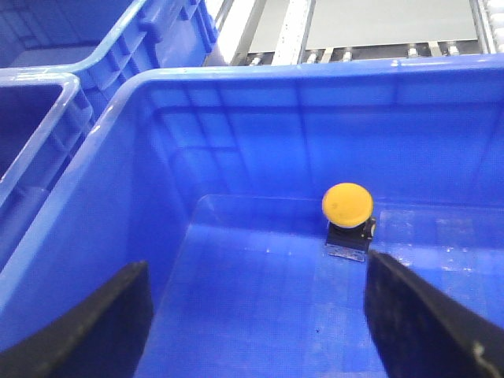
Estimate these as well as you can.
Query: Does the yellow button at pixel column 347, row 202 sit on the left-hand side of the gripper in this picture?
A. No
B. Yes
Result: A. No
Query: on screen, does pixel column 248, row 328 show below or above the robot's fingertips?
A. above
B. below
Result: B. below
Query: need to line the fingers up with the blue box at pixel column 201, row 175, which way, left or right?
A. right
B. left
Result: B. left
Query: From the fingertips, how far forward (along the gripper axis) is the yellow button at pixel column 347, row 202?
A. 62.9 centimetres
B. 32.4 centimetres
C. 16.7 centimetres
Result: C. 16.7 centimetres
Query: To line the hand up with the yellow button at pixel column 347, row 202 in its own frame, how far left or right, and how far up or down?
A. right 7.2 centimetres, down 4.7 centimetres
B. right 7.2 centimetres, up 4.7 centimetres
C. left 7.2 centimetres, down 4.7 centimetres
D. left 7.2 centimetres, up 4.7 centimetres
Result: A. right 7.2 centimetres, down 4.7 centimetres
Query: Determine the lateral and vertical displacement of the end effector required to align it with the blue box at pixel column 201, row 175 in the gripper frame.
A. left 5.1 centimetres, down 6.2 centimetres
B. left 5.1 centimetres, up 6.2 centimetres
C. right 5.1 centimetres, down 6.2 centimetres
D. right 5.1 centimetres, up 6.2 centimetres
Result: A. left 5.1 centimetres, down 6.2 centimetres
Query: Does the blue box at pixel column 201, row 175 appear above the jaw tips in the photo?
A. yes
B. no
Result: A. yes
